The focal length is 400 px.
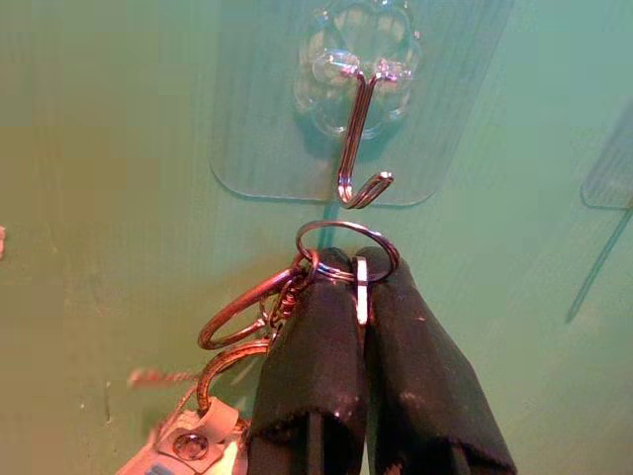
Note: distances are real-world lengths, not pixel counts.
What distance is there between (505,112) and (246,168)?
7.1 cm

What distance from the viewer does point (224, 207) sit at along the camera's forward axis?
0.101 metres

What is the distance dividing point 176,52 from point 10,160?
0.141 feet

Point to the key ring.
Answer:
[347,249]

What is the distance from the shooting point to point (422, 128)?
4.10 inches

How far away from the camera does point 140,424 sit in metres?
0.132

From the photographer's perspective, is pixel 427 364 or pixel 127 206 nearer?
pixel 427 364

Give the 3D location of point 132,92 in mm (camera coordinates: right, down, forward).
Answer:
(-39, -30, 84)

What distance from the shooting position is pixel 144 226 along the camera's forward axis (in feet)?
0.330

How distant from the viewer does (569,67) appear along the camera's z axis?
0.106 metres

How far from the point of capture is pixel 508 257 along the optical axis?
0.142 meters

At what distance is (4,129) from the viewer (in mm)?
83

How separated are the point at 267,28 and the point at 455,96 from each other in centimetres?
5.0

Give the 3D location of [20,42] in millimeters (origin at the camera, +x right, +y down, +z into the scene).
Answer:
(-56, -36, 75)

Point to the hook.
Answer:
[358, 138]

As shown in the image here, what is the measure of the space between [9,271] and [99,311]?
23mm

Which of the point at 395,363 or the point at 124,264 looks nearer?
the point at 395,363

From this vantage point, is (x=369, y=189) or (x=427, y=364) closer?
(x=427, y=364)

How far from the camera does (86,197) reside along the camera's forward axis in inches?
3.68
